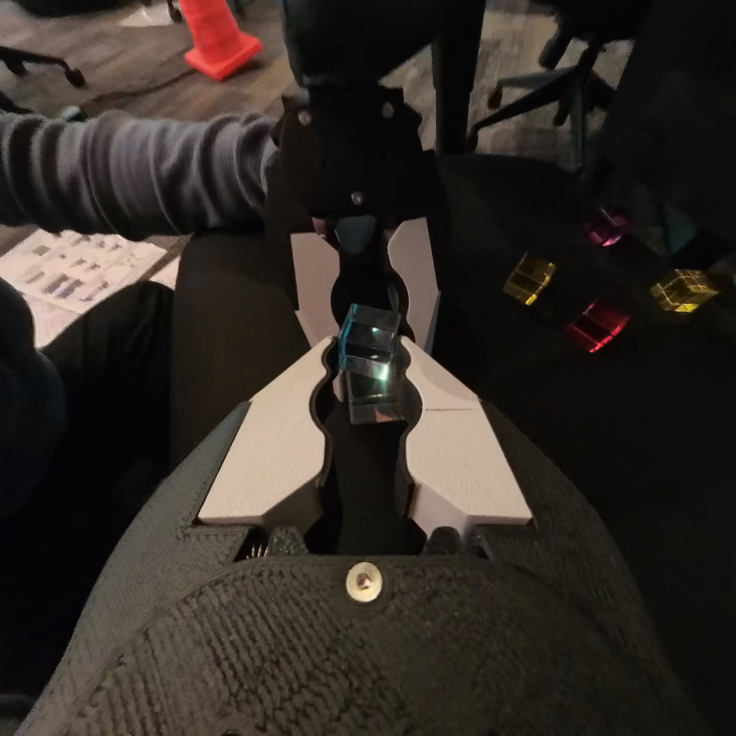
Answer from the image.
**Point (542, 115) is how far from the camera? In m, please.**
Looks like 1.301m.

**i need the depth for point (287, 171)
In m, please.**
Estimated at 0.152m.

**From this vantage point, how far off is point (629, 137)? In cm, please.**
That's 33.1cm.

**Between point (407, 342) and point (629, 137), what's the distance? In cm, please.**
Somewhere around 41.0cm.

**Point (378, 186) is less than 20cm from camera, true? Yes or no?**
Yes

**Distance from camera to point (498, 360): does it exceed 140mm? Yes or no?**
Yes

